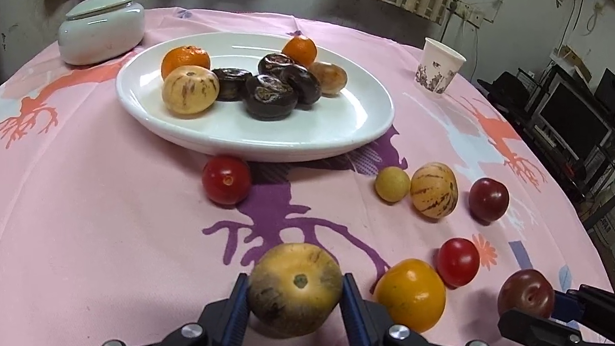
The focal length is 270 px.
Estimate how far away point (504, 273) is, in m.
0.173
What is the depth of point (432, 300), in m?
0.113
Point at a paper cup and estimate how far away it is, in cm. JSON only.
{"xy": [441, 66], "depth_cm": 32.2}
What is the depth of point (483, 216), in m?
0.198
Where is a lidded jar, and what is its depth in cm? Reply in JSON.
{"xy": [101, 32], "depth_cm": 22.4}
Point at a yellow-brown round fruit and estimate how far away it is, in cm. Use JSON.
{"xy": [295, 295], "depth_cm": 10.0}
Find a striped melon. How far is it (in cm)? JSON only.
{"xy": [433, 190], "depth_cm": 17.2}
